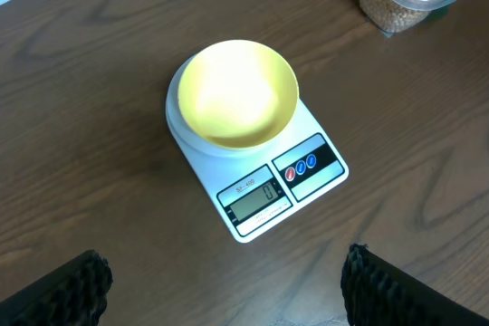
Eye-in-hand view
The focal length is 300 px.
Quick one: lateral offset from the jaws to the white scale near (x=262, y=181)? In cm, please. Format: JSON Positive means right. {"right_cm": 3.9}
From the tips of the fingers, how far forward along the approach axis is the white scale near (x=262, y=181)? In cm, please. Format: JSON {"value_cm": 21.5}
